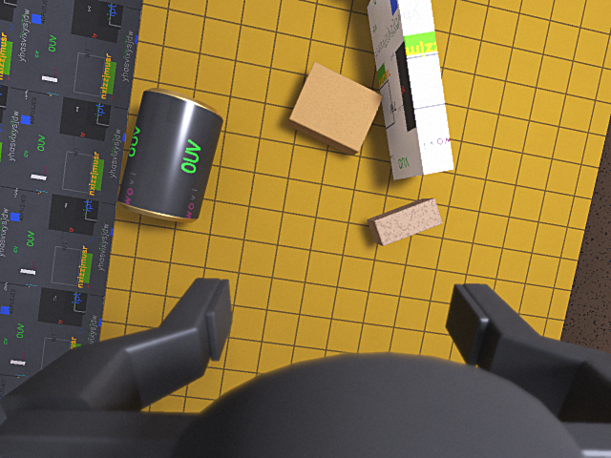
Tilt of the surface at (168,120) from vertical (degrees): 88
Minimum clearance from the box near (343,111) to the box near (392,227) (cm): 7.3
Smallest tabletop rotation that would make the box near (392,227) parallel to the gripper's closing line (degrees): 21
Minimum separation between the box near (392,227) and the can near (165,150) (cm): 17.4
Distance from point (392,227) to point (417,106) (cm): 12.1
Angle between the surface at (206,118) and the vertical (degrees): 39
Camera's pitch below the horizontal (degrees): 84
